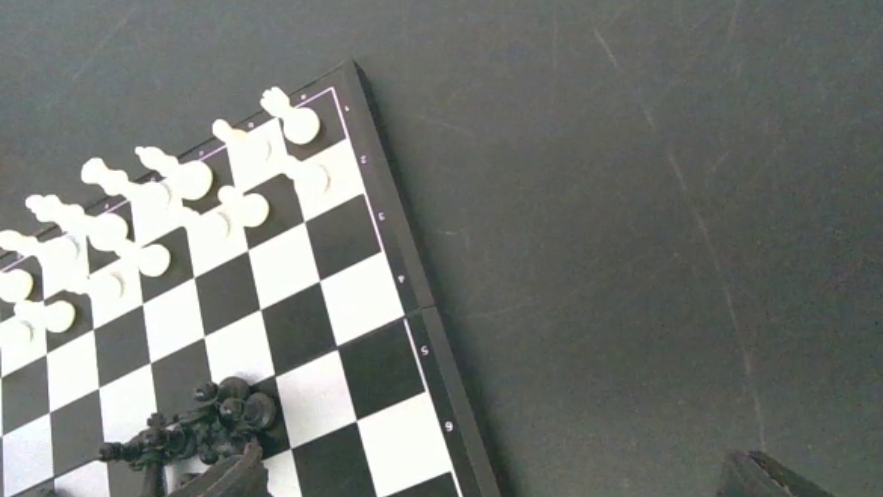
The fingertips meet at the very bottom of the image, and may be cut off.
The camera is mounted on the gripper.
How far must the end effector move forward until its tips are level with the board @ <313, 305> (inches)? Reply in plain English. 6.1 in along the approach axis.
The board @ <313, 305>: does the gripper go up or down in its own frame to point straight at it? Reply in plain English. Go down.
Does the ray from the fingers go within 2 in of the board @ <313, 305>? no
